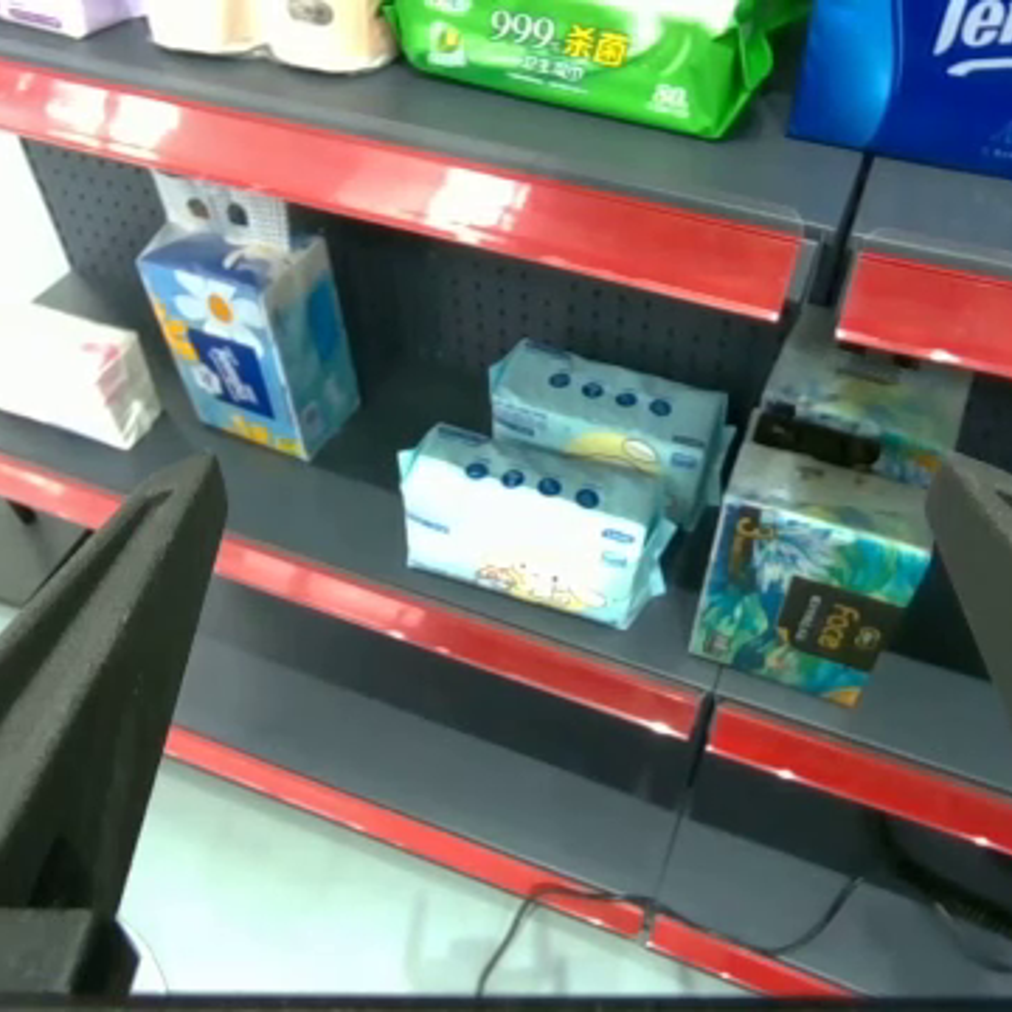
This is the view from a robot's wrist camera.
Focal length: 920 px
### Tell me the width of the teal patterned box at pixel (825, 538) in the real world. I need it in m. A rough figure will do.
0.13

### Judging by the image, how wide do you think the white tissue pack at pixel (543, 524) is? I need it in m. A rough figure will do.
0.12

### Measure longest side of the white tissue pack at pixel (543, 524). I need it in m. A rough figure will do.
0.20

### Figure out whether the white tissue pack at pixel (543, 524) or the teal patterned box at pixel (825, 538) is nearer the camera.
teal patterned box

